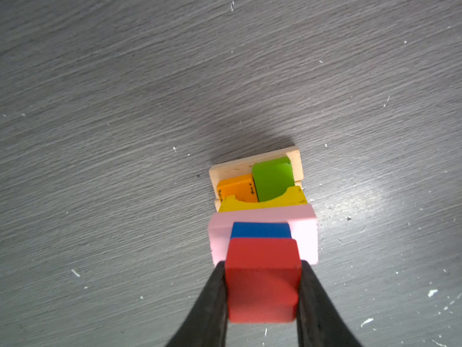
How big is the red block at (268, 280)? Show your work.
Physical span ≈ 2.8 cm
Endpoints: (225, 280), (300, 280)
Apparent span = 300 - 225 = 75 px
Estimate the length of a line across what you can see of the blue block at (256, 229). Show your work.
Physical span ≈ 2.9 cm
Endpoints: (232, 229), (290, 230)
Apparent span = √((290 - 232)² + (230 - 229)²) = 58 px
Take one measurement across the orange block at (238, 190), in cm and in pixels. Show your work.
Physical span ≈ 2.8 cm
Endpoints: (218, 195), (255, 187)
Apparent span = √((255 - 218)² + (195 - 187)²) = 38 px
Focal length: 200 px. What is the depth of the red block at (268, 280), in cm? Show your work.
Distance from the camera = focal length · physical span / apparent span = 200 · 2.8 / 75 = 7.5 cm
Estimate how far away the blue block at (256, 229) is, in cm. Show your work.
Distance from the camera = focal length · physical span / apparent span = 200 · 2.9 / 58 = 10.0 cm
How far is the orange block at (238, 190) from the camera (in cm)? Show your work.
Distance from the camera = focal length · physical span / apparent span = 200 · 2.8 / 38 = 14.7 cm
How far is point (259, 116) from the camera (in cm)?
16.6
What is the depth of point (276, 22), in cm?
15.0
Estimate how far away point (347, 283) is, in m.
0.21
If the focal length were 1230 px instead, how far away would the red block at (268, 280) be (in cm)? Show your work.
Distance from the camera = focal length · physical span / apparent span = 1230 · 2.8 / 75 = 45.9 cm
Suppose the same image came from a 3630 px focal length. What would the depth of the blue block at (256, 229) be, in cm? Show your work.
Distance from the camera = focal length · physical span / apparent span = 3630 · 2.9 / 58 = 181.5 cm
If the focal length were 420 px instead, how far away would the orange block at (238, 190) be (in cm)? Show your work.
Distance from the camera = focal length · physical span / apparent span = 420 · 2.8 / 38 = 30.9 cm
